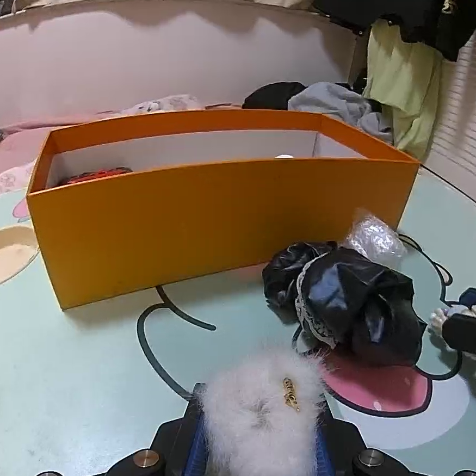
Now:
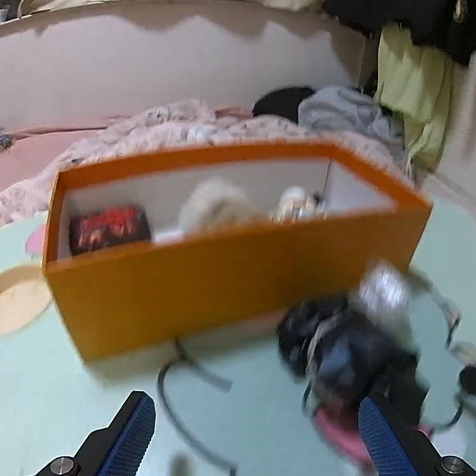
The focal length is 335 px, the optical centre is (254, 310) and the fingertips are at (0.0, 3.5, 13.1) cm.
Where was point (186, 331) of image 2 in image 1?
[170, 279]
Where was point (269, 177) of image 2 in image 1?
[257, 143]
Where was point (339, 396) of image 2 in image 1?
[331, 326]
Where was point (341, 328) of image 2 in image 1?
[330, 257]
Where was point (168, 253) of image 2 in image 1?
[156, 180]
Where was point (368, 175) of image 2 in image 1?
[355, 141]
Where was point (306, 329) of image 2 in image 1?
[294, 266]
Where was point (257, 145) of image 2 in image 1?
[246, 111]
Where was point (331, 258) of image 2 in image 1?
[319, 204]
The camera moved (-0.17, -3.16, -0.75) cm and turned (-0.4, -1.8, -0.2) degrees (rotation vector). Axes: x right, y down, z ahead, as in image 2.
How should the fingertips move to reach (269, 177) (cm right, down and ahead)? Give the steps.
Same point in image 1: (257, 143)
Lens distortion: too large to triangulate
Estimated depth ≈ 27.5 cm
Right of the camera ≈ 1.2 cm
Down from the camera ≈ -11.5 cm
From the fingertips = (right, down, depth) − fingertips = (1.2, -11.5, 27.5) − (0.0, 3.5, 13.1) = (1.2, -15.0, 14.4) cm
Between the fingers? no
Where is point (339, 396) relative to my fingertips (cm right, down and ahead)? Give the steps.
Same point in image 1: (331, 326)
Lens distortion: small
Without the rotation = (331, 326) rotated by (0.4, 1.8, 0.2) degrees = (342, 324)
Shift in y = 324 − 396 = -72 px
Pixels from centre = 324 − 310 = 14 px
Depth = (focal length × move down − pixels from centre × move ahead) / shift = (335 × (-3.16) − 14 × (-0.75)) / (-72) = (-1058.6 − (-10.5)) / (-72) = -1048.1 / (-72) = 14.6 cm
Right of the camera ≈ 3.8 cm
Down from the camera ≈ 3.9 cm
From the fingertips = (right, down, depth) − fingertips = (3.8, 3.9, 14.6) − (0.0, 3.5, 13.1) = (3.8, 0.4, 1.5) cm
Between the fingers? maybe
